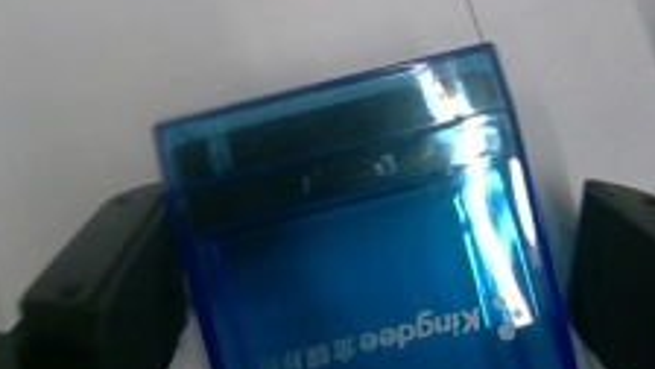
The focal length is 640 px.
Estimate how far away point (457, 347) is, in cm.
8.4
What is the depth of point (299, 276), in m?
0.09
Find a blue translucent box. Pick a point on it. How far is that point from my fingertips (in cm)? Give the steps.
Where the fingertips would meet: at (370, 247), depth ≈ 11.2 cm
Blue translucent box: at (369, 288), depth ≈ 8.5 cm
Forward = object depth − fingertip depth = 8.5 − 11.2 = -2.7 cm
Right of the fingertips ≈ -0.2 cm
Down from the fingertips ≈ 0.3 cm
Total distance = √(forward² + right² + down²) = √((-2.7)² + (-0.2)² + 0.3²) = 2.7 cm
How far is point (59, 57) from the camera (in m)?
0.11
